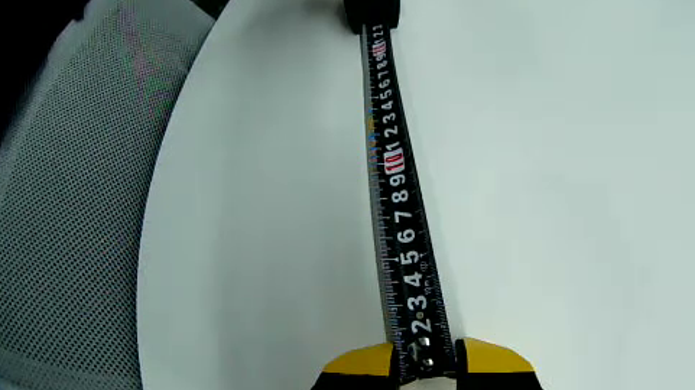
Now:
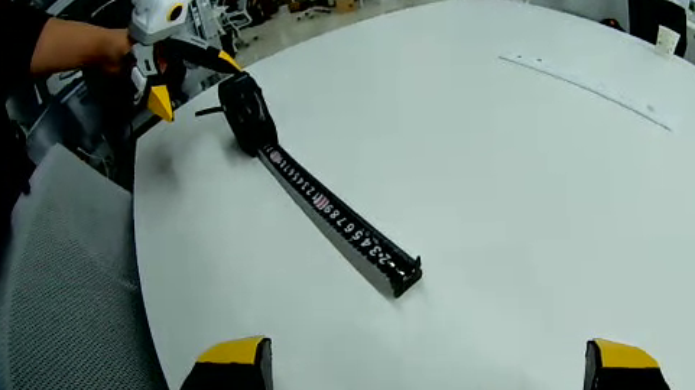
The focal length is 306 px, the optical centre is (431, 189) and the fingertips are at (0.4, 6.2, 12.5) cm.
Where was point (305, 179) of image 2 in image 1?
[390, 87]
